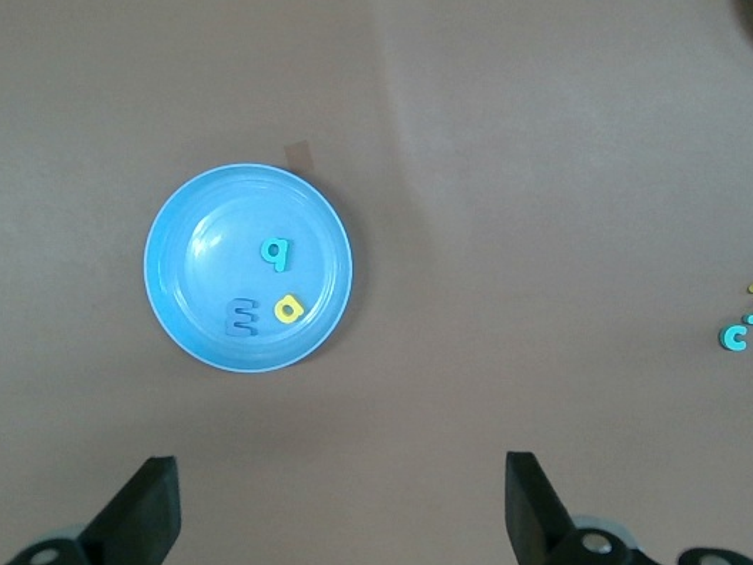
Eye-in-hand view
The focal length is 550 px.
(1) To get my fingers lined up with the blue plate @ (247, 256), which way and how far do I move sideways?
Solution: 11.9 centimetres left
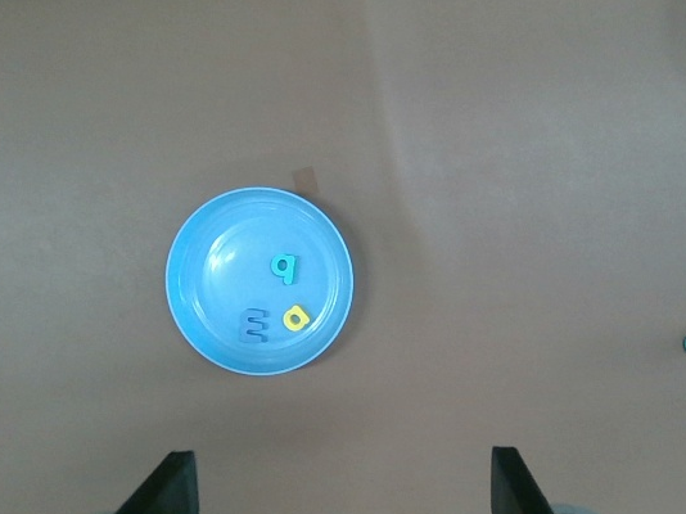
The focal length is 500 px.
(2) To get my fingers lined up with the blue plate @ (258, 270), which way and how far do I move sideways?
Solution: 11.9 centimetres left
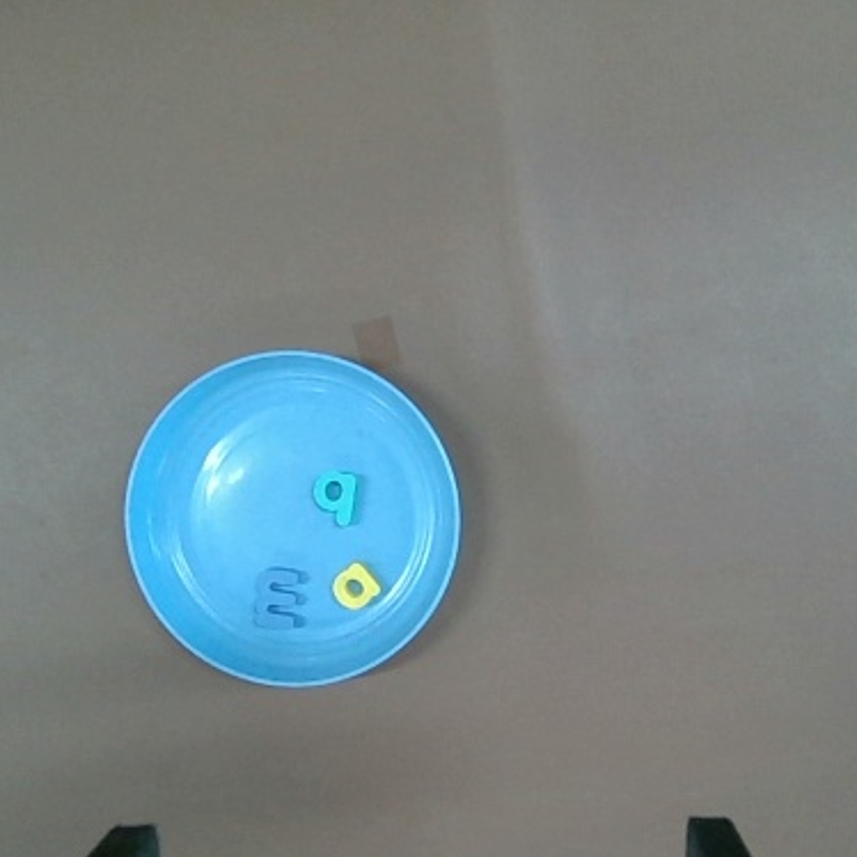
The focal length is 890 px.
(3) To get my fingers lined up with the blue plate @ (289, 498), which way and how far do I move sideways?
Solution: 10.8 centimetres left
